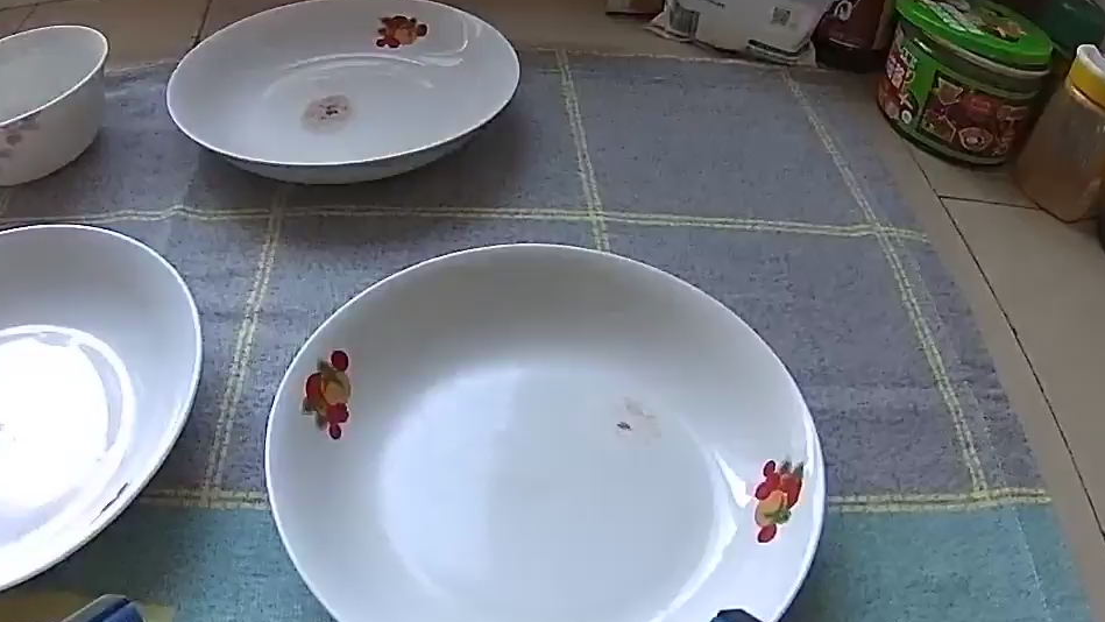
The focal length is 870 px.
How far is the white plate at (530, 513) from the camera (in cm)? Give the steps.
Physical span ≈ 17.6 cm
Opposite edges: (268, 433), (820, 525)
Span in pixels = sqrt((820 - 268)^2 + (525 - 433)^2) = 560 px
Distance = focal length * physical span / span in pixels = 870 * 17.6 / 560 = 27.3 cm
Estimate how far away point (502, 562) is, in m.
0.273
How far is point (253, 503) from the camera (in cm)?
29.3
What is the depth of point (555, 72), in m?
0.471
